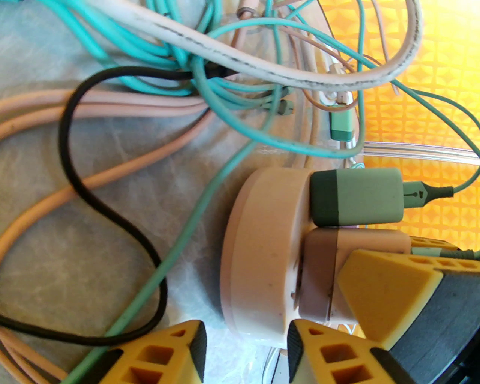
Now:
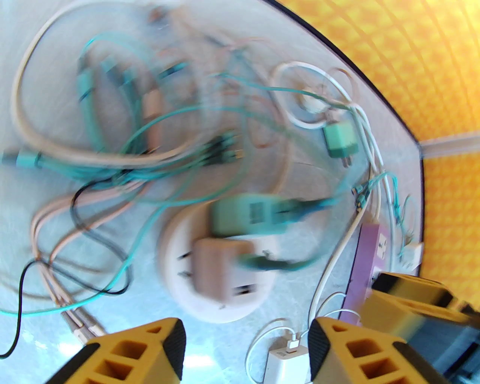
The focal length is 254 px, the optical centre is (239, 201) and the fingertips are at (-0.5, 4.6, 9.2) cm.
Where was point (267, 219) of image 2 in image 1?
[401, 202]
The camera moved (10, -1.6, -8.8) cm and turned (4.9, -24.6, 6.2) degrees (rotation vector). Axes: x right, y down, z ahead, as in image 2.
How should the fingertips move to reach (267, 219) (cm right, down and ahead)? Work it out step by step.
In image 1: (401, 202)
Lens distortion: too large to triangulate
Depth by eye ≈ 15.5 cm
Right of the camera = (x - centre x) * depth / focal length = (267 - 239) * 15.5 / 254 = 1.7 cm
Down from the camera = (y - centre y) * depth / focal length = (219 - 201) * 15.5 / 254 = 1.1 cm
Offset = (right, down, depth) - fingertips = (1.7, 1.1, 15.5) - (-0.5, 4.6, 9.2) = (2.2, -3.5, 6.3) cm
Between the fingers? no
